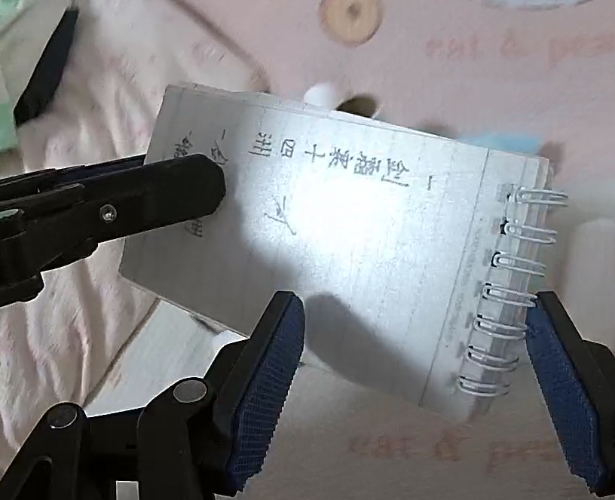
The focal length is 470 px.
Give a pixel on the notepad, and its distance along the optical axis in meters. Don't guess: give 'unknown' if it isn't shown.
(362,241), 0.129 m

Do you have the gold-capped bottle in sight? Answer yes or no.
no

